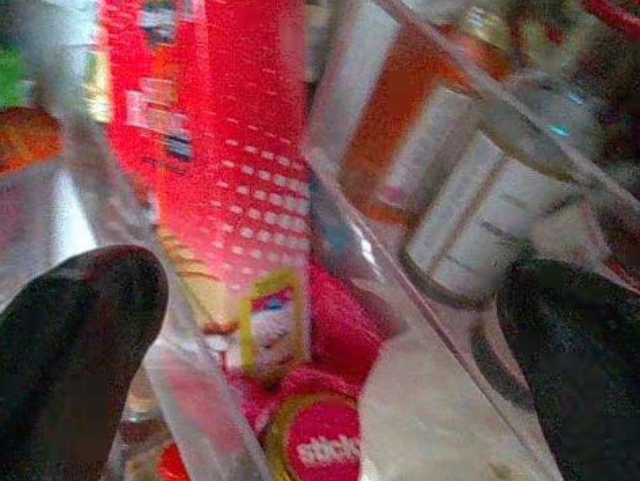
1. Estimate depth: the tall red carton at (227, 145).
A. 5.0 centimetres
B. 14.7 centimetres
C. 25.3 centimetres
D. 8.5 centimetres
C
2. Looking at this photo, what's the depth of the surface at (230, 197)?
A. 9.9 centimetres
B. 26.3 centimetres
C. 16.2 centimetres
B
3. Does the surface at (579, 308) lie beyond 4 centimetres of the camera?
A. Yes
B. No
A
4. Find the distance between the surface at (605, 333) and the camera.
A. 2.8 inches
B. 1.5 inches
A
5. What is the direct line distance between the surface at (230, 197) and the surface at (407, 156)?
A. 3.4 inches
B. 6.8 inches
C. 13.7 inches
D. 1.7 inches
A
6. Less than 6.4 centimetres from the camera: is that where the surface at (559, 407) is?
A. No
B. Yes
A
